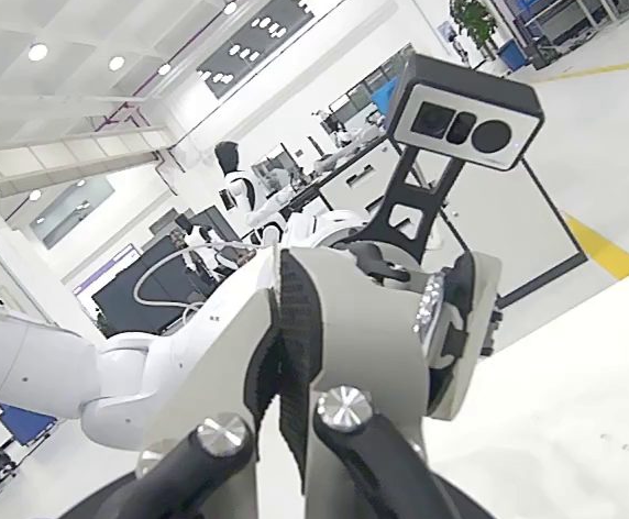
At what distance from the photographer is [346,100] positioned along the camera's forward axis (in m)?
6.160

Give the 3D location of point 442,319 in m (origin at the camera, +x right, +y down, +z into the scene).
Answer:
(0.058, 0.026, 0.237)

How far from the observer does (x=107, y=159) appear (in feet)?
21.205

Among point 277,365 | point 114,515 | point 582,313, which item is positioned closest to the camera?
point 114,515

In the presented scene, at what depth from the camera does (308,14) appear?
6.561 metres

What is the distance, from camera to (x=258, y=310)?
0.396 ft

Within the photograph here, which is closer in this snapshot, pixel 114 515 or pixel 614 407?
pixel 114 515

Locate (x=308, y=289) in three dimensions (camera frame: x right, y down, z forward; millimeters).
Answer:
(0, 6, 111)

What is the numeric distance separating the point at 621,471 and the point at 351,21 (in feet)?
21.868

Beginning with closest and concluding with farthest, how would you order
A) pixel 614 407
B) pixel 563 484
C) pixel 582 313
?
pixel 563 484 < pixel 614 407 < pixel 582 313

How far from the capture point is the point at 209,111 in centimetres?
651.9

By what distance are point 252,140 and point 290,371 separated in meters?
6.361

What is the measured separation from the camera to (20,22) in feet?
16.033

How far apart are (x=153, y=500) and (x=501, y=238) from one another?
2396 mm

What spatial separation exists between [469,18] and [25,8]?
15.701 feet

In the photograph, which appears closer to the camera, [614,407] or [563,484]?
[563,484]

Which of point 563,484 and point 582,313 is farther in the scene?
point 582,313

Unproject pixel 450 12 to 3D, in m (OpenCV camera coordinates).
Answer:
(1.615, -2.877, 6.395)

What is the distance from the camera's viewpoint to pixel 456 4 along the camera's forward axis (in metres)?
6.338

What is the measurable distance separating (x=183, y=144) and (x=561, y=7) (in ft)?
14.438

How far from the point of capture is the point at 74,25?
552.8 centimetres

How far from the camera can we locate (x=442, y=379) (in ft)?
0.769

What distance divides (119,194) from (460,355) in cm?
627.7
